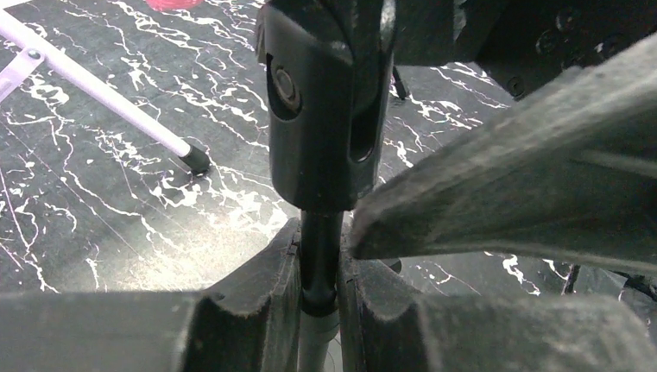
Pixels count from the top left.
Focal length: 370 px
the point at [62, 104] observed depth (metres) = 0.379
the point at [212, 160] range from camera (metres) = 0.367
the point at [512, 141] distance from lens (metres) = 0.051
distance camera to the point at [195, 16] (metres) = 0.510
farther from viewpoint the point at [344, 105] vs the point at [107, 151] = point at [107, 151]
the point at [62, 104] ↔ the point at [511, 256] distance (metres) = 0.474
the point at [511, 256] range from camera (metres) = 0.354
